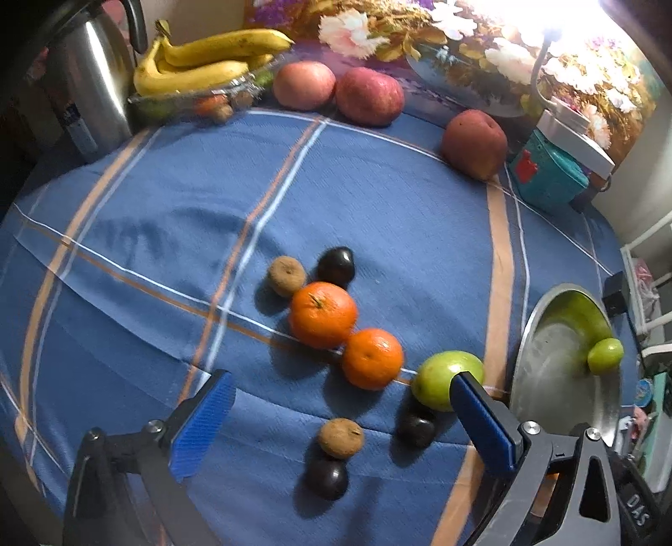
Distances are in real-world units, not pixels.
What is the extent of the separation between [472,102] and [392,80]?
0.380 ft

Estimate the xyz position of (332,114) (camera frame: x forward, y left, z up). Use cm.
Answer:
(25.0, 0.9, 21.5)

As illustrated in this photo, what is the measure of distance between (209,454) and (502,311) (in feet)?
0.825

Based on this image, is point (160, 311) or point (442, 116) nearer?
point (160, 311)

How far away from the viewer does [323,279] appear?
0.577 feet

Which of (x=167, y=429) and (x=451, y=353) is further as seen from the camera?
(x=451, y=353)

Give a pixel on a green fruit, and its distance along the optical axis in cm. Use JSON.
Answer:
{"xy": [442, 378], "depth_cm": 14.0}

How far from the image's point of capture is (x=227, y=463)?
131 mm

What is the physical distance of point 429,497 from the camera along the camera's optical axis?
0.450 ft

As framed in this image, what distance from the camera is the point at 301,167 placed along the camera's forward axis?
0.701 feet

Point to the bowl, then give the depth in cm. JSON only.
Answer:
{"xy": [546, 336], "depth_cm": 19.5}

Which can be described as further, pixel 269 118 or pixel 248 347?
pixel 269 118

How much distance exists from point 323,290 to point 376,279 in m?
0.052

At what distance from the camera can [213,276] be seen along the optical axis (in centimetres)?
17.1

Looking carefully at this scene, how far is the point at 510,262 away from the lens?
0.208 m

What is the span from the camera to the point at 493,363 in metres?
0.176

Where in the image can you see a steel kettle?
[87, 84]

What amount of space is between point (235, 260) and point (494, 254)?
222mm

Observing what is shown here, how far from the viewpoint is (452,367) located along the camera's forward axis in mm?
142

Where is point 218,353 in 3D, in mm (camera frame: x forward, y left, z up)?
(154, 81, -39)
